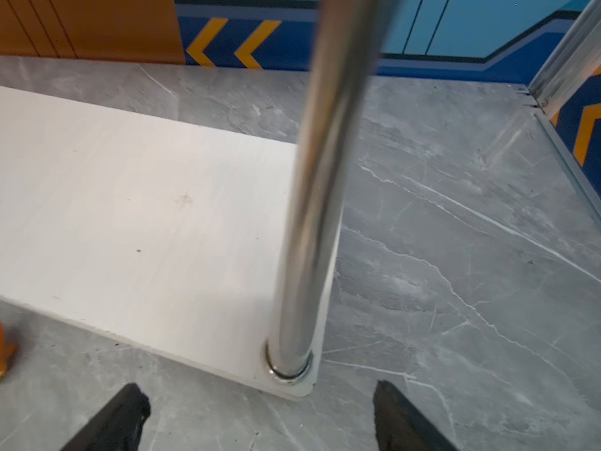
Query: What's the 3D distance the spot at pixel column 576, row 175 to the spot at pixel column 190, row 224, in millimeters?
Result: Roughly 466 millimeters in a straight line.
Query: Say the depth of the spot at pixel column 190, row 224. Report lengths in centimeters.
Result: Estimated at 22.4 centimeters.
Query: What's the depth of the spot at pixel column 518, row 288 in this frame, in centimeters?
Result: I'd estimate 30.6 centimeters.
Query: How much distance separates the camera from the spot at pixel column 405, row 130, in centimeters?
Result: It's about 42.0 centimeters away.
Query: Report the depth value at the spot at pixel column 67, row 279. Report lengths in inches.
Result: I'd say 7.4 inches.
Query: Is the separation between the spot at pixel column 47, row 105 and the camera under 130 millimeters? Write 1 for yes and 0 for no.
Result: 0
